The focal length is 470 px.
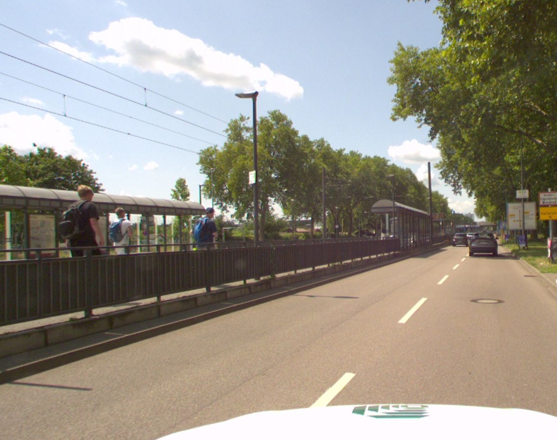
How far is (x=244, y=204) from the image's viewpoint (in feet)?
210

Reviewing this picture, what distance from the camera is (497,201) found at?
63.7 metres

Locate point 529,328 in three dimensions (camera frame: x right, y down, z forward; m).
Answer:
(4.07, 1.75, 6.88)

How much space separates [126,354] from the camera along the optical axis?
642 centimetres

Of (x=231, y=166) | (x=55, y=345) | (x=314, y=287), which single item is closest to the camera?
(x=55, y=345)

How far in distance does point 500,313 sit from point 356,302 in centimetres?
307

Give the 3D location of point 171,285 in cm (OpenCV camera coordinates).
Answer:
(-174, 113, 878)

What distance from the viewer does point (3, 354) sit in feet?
19.7

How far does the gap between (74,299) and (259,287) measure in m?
4.91

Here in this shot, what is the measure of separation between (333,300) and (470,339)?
4577 mm

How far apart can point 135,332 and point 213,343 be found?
3.83ft

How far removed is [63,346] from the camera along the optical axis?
6.54 metres

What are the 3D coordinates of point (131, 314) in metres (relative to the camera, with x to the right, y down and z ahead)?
(-2.07, 1.40, 7.65)

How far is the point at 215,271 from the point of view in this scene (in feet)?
33.2

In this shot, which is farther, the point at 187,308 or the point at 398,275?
the point at 398,275

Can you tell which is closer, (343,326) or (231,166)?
(343,326)

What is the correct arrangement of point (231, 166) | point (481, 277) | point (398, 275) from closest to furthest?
1. point (481, 277)
2. point (398, 275)
3. point (231, 166)

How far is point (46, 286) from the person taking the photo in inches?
263

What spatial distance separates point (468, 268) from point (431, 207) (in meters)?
28.9

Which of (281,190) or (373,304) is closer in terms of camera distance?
(373,304)

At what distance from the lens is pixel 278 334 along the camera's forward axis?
23.8 feet

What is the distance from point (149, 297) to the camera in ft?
27.2

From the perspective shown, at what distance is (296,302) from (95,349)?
480cm
